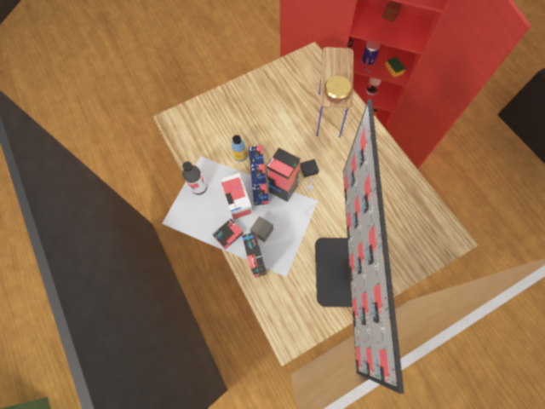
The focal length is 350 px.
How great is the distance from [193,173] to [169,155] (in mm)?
1289

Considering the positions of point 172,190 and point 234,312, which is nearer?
point 234,312

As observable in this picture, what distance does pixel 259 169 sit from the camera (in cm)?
121.2

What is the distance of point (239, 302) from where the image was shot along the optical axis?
6.385 feet

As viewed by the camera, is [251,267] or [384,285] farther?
[251,267]

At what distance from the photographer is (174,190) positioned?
220.6cm

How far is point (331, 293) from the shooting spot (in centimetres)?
108.2

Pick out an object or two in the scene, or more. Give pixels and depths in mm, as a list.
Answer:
- monitor (364, 264): 793 mm
- bottle (238, 148): 1187 mm
- box (254, 254): 960 mm
- cube (261, 228): 1117 mm

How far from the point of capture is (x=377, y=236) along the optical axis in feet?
2.223

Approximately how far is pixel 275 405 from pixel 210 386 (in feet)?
1.431

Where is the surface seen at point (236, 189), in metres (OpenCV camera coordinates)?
(-0.119, -0.049, 1.150)

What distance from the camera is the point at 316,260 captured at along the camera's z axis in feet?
3.678

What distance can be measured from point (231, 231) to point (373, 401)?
1.263 metres

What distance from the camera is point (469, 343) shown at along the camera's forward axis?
1835 millimetres

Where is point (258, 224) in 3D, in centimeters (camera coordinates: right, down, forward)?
(-4.5, 6.4, 112.3)

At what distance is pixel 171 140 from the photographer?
51.62 inches

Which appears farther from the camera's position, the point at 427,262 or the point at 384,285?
the point at 427,262

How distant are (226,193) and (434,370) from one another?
1476mm
